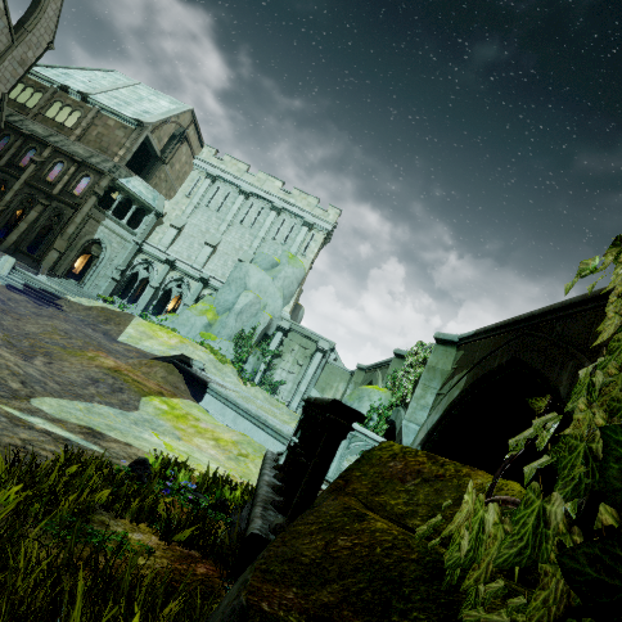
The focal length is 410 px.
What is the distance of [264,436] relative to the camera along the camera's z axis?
40.0 feet

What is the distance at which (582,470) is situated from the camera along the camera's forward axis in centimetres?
144

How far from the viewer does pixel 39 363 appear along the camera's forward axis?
438 inches

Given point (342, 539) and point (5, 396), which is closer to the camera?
point (342, 539)

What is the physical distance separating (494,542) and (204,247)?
1342 inches

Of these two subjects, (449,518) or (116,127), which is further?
(116,127)

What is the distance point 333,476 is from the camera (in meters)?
6.22

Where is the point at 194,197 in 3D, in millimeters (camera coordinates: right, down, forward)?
(-10283, -10073, 35039)

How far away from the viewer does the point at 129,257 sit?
108ft

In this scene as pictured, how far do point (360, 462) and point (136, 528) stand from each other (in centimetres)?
234

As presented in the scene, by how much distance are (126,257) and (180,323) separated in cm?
760

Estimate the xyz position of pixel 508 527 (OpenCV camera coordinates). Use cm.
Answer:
(73, 80, 163)

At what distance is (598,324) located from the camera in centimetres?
732

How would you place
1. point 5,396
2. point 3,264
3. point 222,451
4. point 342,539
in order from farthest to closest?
point 3,264 > point 222,451 > point 5,396 > point 342,539

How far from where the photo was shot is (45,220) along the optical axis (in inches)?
1178

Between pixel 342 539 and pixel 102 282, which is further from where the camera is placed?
pixel 102 282

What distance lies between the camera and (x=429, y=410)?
13.1 m

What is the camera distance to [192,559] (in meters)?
3.73

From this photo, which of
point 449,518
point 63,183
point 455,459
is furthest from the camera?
point 63,183

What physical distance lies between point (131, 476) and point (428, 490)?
11.5 feet

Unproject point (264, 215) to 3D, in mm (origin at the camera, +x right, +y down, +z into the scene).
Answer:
(-4198, -8515, 35441)

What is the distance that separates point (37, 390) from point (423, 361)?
12585mm

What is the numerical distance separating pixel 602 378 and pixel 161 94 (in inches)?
1789
